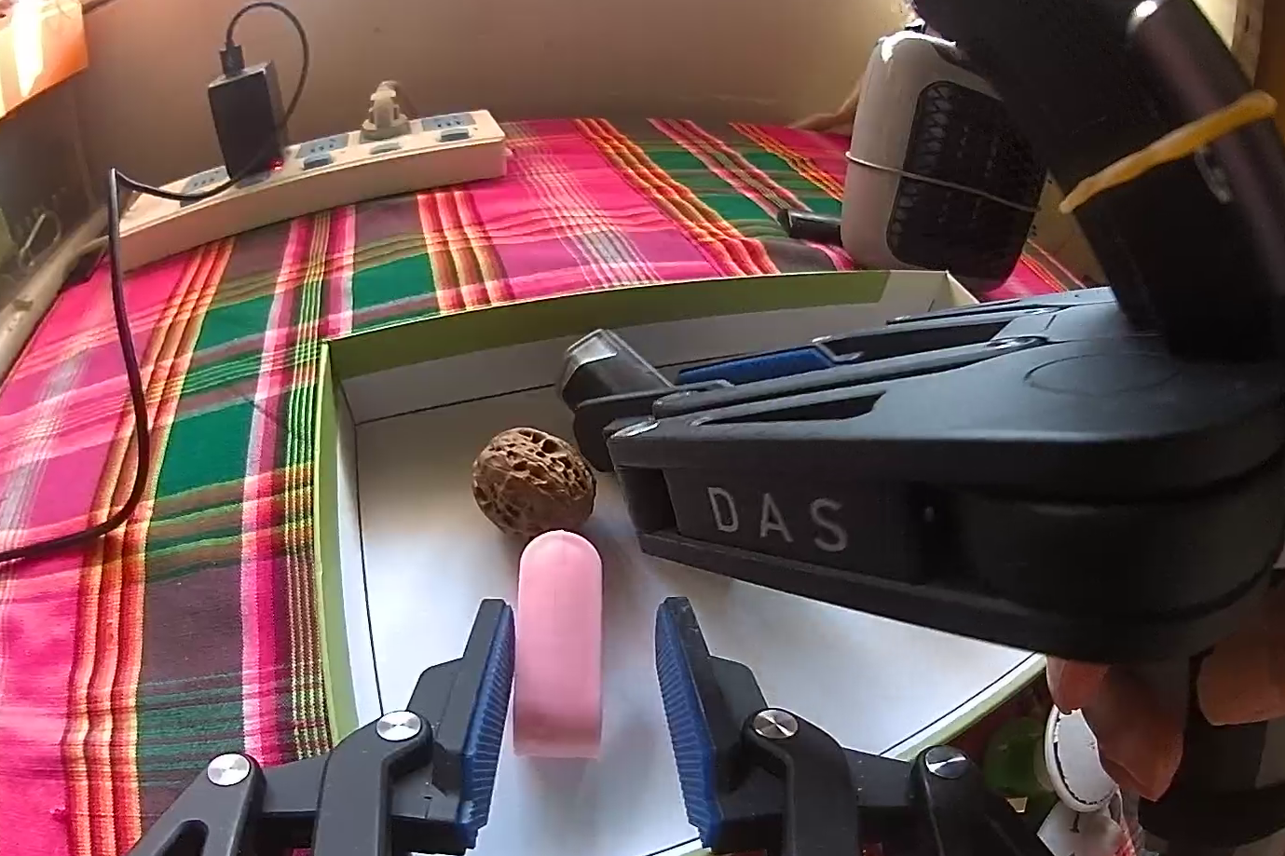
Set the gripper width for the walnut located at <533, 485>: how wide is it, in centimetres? About 3.0 centimetres across.
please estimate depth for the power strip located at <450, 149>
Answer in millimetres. It's 284 millimetres away.
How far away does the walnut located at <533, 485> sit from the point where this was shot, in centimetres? It's 13.1 centimetres away.
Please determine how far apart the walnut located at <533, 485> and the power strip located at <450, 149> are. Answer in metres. About 0.248 metres.
